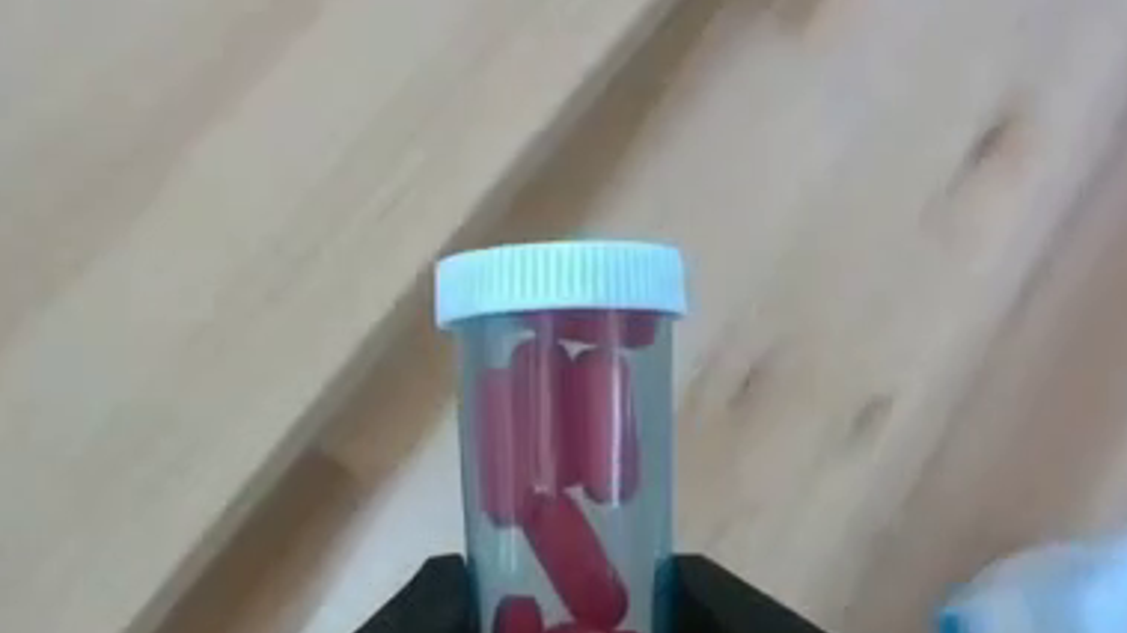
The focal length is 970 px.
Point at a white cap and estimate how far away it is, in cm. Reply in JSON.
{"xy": [527, 277], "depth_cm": 9.2}
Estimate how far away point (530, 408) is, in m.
0.095
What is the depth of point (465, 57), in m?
0.192
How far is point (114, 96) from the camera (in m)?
0.196
